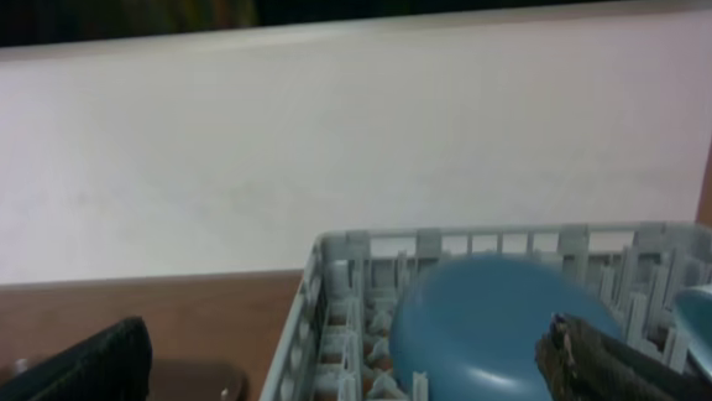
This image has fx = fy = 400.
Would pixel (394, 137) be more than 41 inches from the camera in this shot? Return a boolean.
false

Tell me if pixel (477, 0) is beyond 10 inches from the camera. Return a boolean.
true

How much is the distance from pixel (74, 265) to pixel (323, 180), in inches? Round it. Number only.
18

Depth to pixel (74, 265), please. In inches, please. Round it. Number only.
25

